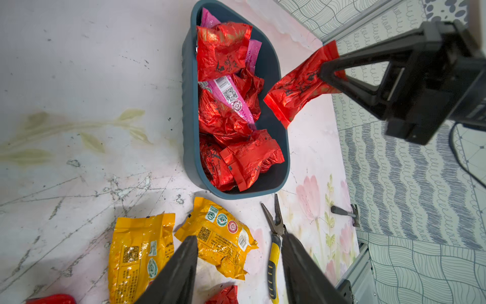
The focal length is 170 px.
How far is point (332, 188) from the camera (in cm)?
49.8
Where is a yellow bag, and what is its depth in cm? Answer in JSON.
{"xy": [226, 242], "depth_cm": 21.1}
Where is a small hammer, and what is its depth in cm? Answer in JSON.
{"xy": [336, 210], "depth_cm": 47.4}
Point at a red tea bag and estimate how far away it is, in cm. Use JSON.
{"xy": [223, 41], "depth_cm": 19.6}
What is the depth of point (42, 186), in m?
0.148
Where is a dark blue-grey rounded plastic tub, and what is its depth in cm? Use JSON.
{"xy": [269, 183], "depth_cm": 26.3}
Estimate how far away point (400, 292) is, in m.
0.534
